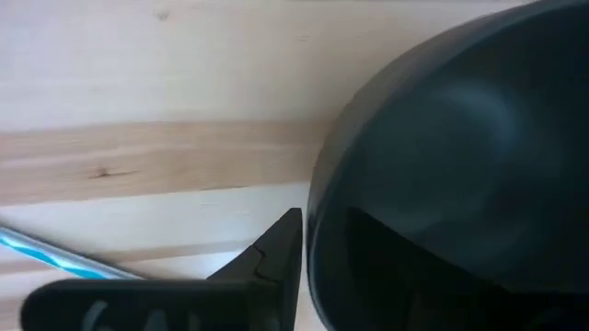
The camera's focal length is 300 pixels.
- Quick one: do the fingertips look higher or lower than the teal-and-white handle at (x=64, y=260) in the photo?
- higher
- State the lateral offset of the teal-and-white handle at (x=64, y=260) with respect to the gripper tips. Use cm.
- 13.7 centimeters left
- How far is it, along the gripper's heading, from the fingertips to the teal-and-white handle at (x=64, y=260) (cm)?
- 3.7 centimeters
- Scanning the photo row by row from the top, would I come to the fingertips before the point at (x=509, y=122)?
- no
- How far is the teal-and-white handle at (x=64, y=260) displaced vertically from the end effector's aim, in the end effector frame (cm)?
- 4.9 centimeters down
